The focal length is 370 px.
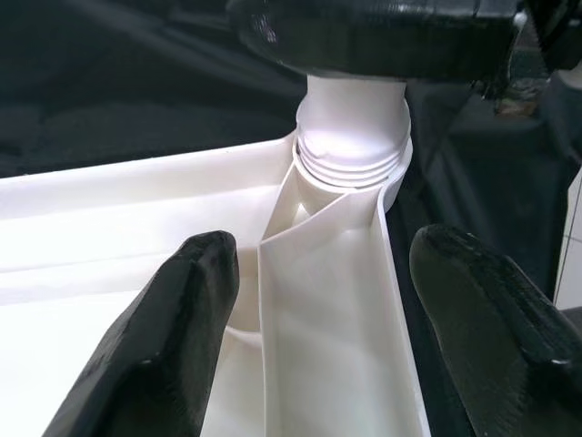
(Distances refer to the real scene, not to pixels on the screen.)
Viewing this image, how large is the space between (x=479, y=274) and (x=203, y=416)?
0.197ft

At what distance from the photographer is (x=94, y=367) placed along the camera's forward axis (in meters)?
0.060

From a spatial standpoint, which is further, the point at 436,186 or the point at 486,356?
the point at 436,186

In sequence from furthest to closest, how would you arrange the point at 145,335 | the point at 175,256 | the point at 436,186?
the point at 436,186, the point at 175,256, the point at 145,335

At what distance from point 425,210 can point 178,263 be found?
16.7cm

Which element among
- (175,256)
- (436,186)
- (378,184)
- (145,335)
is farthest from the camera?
(436,186)

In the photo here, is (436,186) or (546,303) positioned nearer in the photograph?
(546,303)

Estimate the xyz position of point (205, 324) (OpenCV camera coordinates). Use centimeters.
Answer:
(-1.7, 2.1, 7.3)

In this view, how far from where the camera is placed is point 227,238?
0.100m

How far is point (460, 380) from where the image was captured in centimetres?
7.7

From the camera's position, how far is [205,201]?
213 millimetres

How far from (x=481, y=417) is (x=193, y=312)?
5.8 cm

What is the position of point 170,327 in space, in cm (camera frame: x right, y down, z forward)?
(-2.0, 1.8, 6.1)

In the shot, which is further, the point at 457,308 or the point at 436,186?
the point at 436,186

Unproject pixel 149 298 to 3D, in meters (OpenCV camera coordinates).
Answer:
(-0.026, 0.015, 0.068)

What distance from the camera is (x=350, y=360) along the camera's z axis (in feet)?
0.524

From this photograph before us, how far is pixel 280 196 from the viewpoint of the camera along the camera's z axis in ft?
0.622

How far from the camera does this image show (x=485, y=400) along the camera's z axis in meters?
0.068

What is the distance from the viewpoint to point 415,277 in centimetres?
10.2

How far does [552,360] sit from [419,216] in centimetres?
15.7

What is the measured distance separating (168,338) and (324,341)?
4.65 inches

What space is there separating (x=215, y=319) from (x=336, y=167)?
99 mm

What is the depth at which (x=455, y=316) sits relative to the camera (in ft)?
0.256
